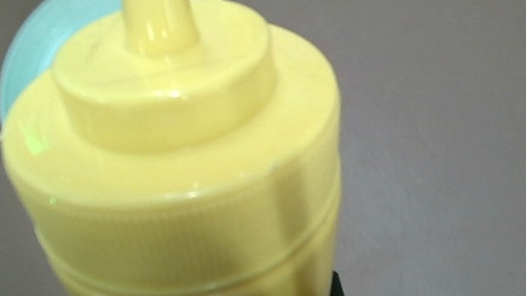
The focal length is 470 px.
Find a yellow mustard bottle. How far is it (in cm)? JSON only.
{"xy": [185, 197], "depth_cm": 6.4}
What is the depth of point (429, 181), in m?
0.36
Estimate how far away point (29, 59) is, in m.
0.39
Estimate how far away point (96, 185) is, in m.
0.07
